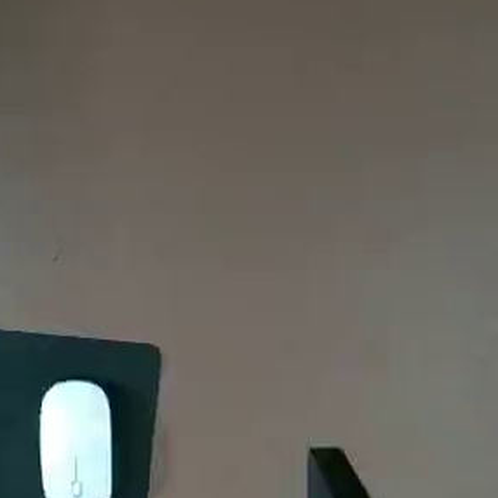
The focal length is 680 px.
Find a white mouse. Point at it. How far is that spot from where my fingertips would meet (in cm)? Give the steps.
Where the fingertips would meet: at (115, 453), depth ≈ 15.6 cm
White mouse: at (74, 404), depth ≈ 53.0 cm
Forward = object depth - fingertip depth = 53.0 - 15.6 = 37.4 cm
Right of the fingertips ≈ -5.3 cm
Down from the fingertips ≈ 9.3 cm
Total distance = sqrt(forward^2 + right^2 + down^2) = sqrt(37.4^2 + (-5.3)^2 + 9.3^2) = 38.9 cm
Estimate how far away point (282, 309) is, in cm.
55.7
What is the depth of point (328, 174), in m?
0.549
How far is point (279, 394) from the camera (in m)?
0.562
